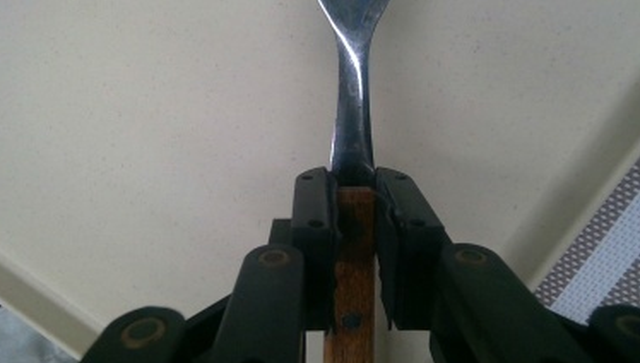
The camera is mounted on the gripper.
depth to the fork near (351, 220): 9.1cm.
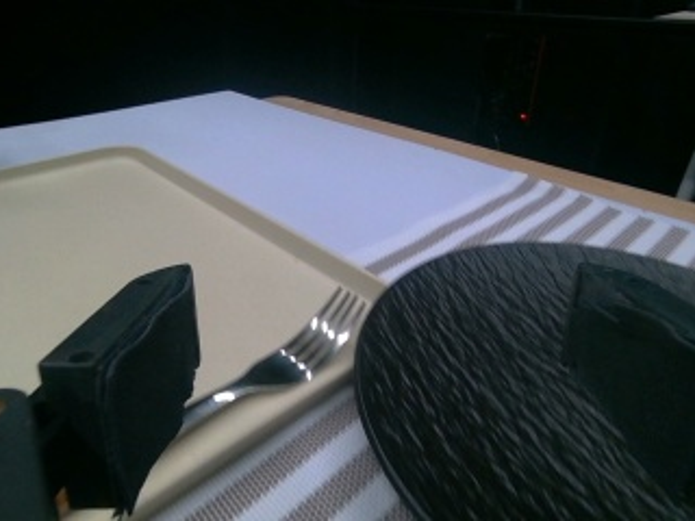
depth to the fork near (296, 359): 21.8cm.
